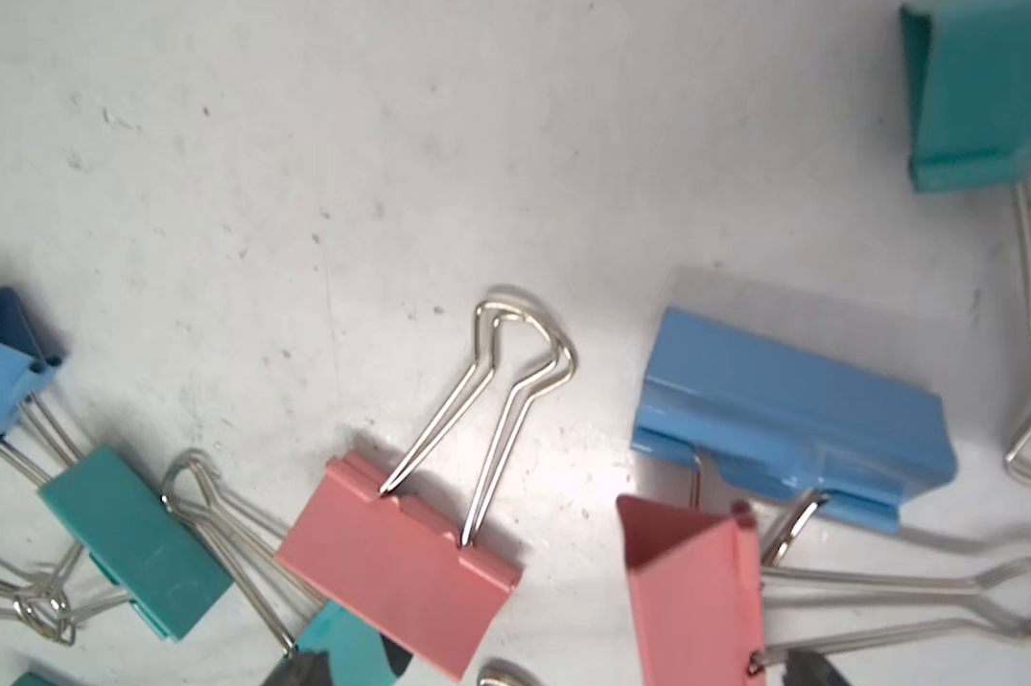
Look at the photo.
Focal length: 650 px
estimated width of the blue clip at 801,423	2.7 centimetres.
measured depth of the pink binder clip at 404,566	14.6 centimetres.
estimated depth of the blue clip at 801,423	11.0 centimetres.
